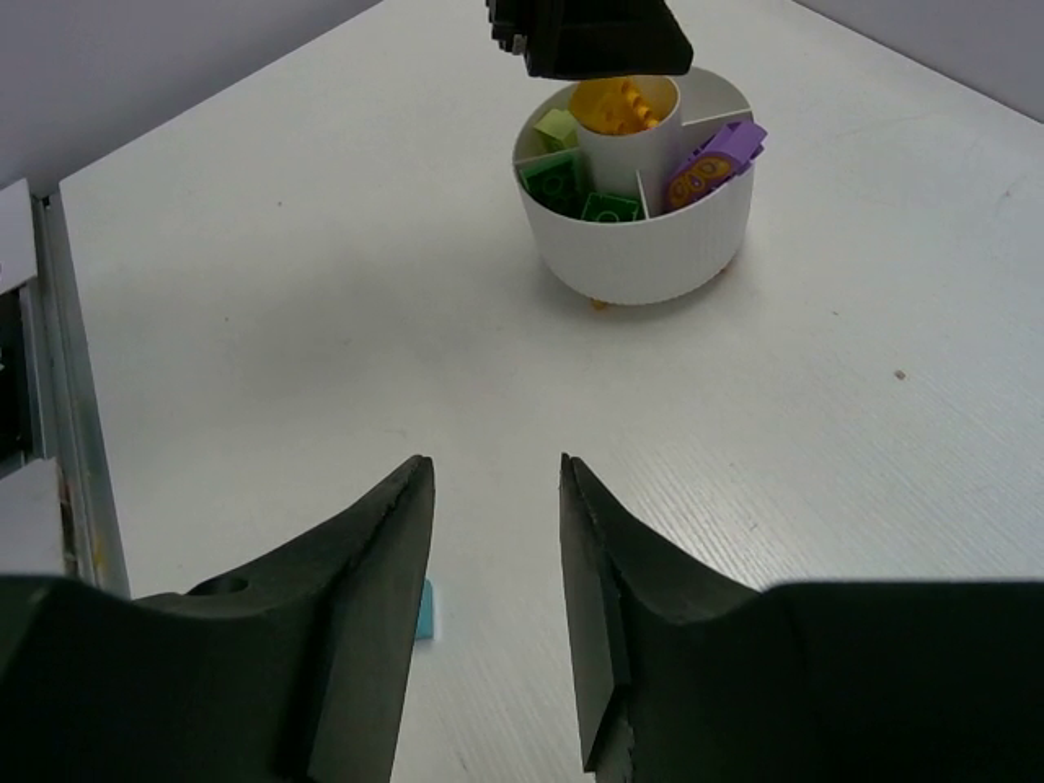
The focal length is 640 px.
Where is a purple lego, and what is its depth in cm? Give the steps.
Location: (726, 155)
Edge pixels: (698, 148), (725, 180)
Size in the image = sqrt((725 - 698)**2 + (180 - 148)**2) = 42 px
Actual size ~ 2.3 cm
Depth = focal length * actual size / size in the image = 640 * 2.3 / 42 = 35.0 cm
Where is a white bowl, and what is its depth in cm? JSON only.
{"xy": [654, 260], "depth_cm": 37.7}
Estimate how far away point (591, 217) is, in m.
0.39
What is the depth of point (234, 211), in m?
0.61
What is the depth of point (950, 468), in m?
0.34
